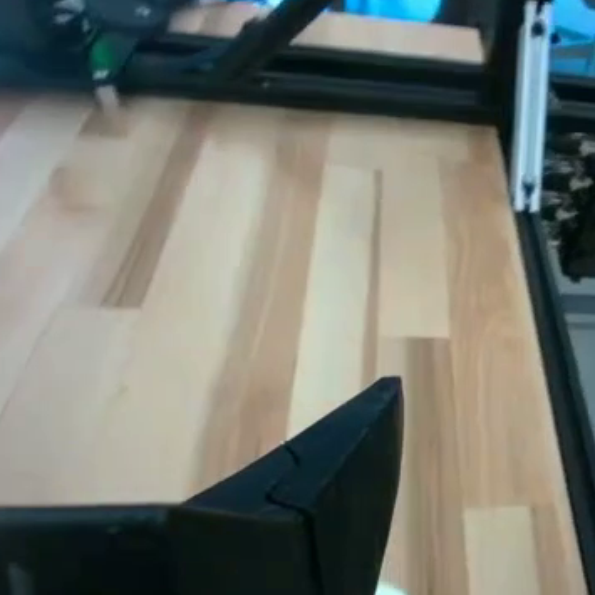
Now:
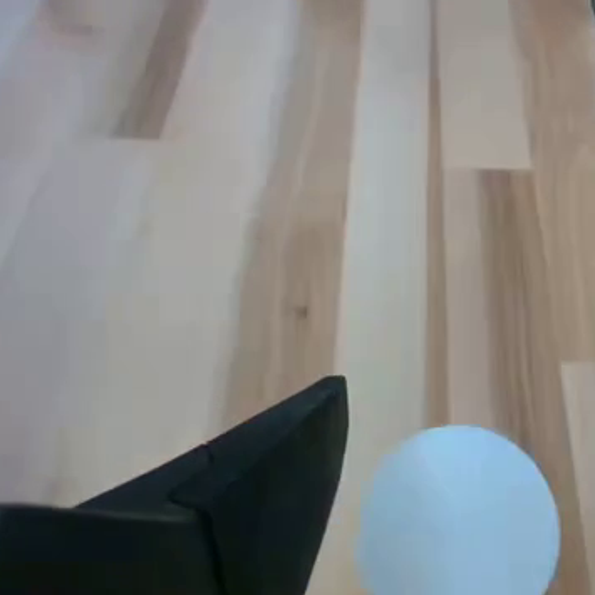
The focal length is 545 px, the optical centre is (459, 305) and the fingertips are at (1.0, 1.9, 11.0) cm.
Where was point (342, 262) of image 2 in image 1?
[288, 421]
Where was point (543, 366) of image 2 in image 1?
[450, 513]
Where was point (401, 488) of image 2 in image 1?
out of view
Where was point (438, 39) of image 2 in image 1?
[381, 221]
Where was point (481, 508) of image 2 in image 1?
out of view
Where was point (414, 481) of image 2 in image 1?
out of view
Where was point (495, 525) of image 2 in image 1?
out of view
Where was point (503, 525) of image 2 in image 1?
out of view
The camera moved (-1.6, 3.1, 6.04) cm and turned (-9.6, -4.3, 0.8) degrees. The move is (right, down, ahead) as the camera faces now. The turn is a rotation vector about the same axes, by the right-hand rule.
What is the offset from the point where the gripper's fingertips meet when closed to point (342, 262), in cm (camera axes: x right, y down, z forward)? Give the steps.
Same point in image 1: (288, 421)
Lens distortion: small
With the camera's turn undone = (288, 421) rotated by (9.6, 4.3, -0.8) degrees = (336, 329)
Disparity in y = 329 - 262 = 67 px
Pixels from centre = 329 - 305 = 24 px
Depth = (focal length * move down - pixels from centre * move ahead) / disparity = (545 * 3.1 - 24 * 6.04) / 67 = (1689.5 - 144.96) / 67 = 1544.54 / 67 = 23.1 cm
Right of the camera = (x - centre x) * depth / focal length = (342 - 459) * 23.1 / 545 = -5.0 cm
Down from the camera = (y - centre y) * depth / focal length = (262 - 305) * 23.1 / 545 = -1.8 cm
Offset = (right, down, depth) - fingertips = (-5.0, -1.8, 23.1) - (1.0, 1.9, 11.0) = (-6.0, -3.7, 12.1) cm
Between the fingers? no
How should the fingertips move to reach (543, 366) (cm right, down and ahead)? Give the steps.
Same point in image 1: (450, 513)
Lens distortion: small
With the camera's turn undone = (450, 513) rotated by (9.6, 4.3, -0.8) degrees = (493, 414)
Disparity in x = 493 - 543 = -50 px
Pixels from centre = 493 - 459 = 34 px
Depth = (focal length * move right - pixels from centre * move ahead) / disparity = (545 * (-1.6) - 34 * 6.04) / (-50) = (-872 - 205.36) / (-50) = -1077.36 / (-50) = 21.5 cm
Right of the camera = (x - centre x) * depth / focal length = (543 - 459) * 21.5 / 545 = 3.3 cm
Down from the camera = (y - centre y) * depth / focal length = (366 - 305) * 21.5 / 545 = 2.4 cm
Offset = (right, down, depth) - fingertips = (3.3, 2.4, 21.5) - (1.0, 1.9, 11.0) = (2.3, 0.5, 10.5) cm
Between the fingers? no
